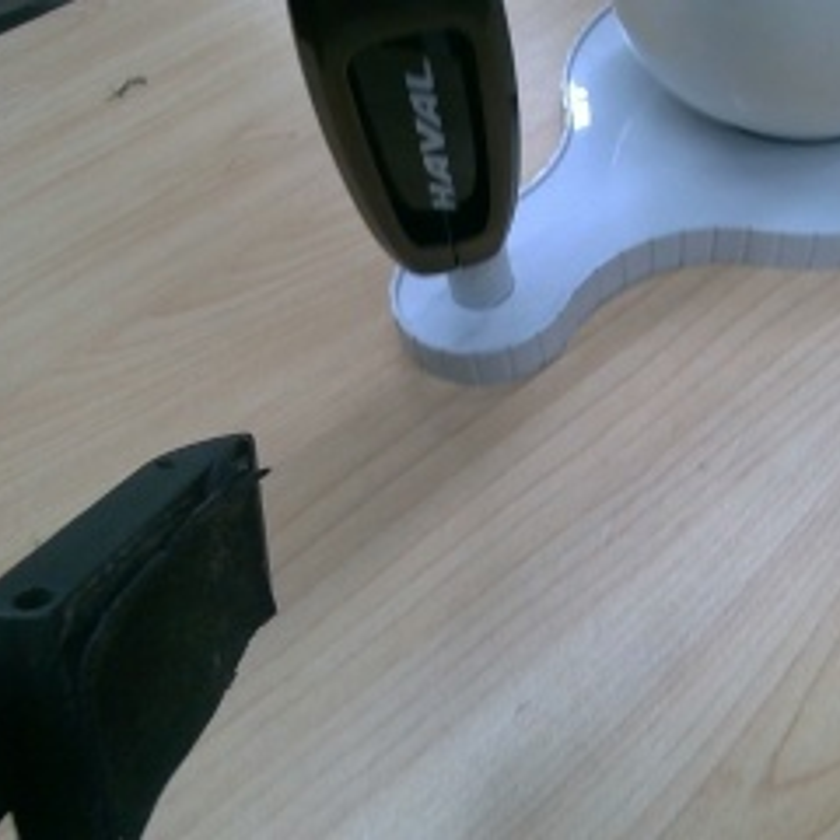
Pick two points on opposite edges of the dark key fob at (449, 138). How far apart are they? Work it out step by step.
Actual size: about 4.0 cm
Opposite edges: (327, 138), (516, 138)
Apparent size = 516 - 327 = 189 px
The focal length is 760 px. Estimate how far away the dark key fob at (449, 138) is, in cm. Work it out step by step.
Distance = focal length * actual size / apparent size = 760 * 4.0 / 189 = 16.1 cm
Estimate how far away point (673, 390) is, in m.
0.223
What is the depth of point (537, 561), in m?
0.200
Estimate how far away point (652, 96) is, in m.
0.276
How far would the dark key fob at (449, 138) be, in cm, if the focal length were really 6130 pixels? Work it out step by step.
Distance = focal length * actual size / apparent size = 6130 * 4.0 / 189 = 129.7 cm
